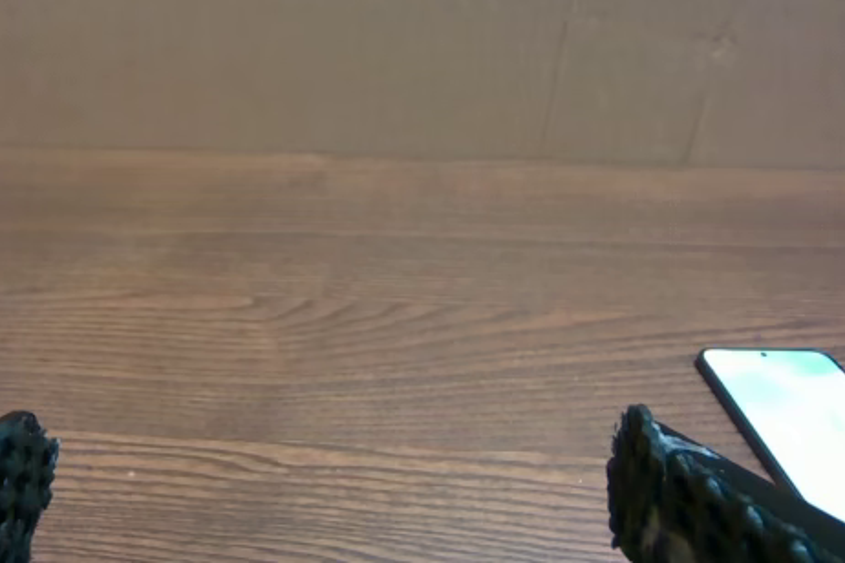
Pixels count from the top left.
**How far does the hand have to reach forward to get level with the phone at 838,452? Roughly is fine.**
0.14 m

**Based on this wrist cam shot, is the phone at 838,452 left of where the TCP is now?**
no

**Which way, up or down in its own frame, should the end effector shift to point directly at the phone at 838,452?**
down

